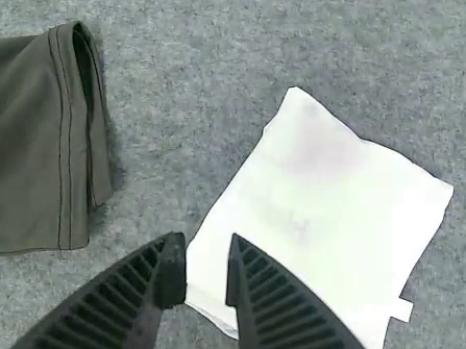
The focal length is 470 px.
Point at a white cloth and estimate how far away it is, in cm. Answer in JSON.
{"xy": [335, 204], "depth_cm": 33.8}
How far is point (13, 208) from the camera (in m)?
0.31
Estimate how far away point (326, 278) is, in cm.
32.7
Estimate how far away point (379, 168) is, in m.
0.35
